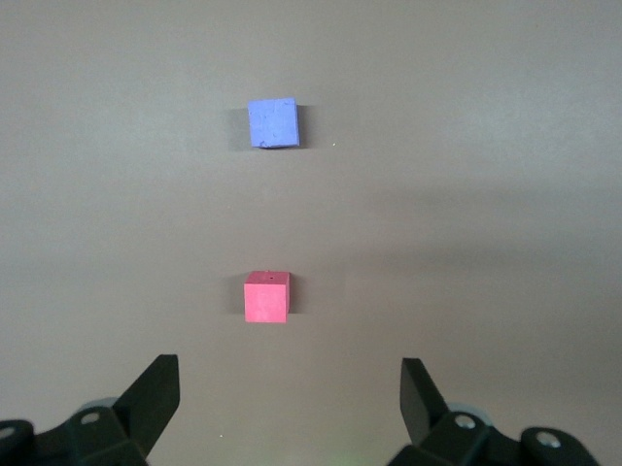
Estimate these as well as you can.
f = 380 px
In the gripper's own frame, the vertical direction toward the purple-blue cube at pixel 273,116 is up.
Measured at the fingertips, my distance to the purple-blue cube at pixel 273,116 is 40 centimetres.
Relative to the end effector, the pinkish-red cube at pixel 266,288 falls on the left.
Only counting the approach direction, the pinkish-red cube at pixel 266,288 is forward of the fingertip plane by 37 centimetres.
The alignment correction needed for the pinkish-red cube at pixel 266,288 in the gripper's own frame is 6 centimetres to the left and 4 centimetres down.
